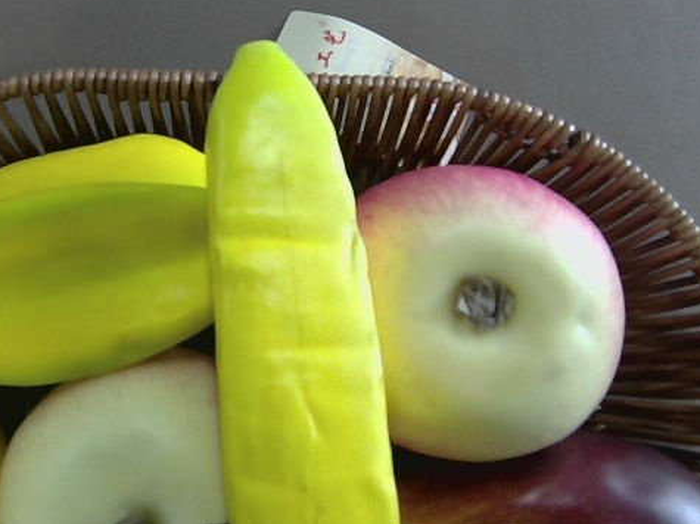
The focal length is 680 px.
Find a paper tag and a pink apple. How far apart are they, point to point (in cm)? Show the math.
Paper tag: at (324, 43), depth ≈ 24.0 cm
Pink apple: at (498, 293), depth ≈ 16.0 cm
Offset across the image ≈ 8.3 cm
Depth offset = 24.0 - 16.0 = 8.0 cm
Straight-line distance = √(offset across the image² + depth offset²) = √(8.3² + 8.0²) = 11.5 cm
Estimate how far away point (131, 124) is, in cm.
21.6
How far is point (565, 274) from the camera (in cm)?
15.9
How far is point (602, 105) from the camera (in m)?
0.245
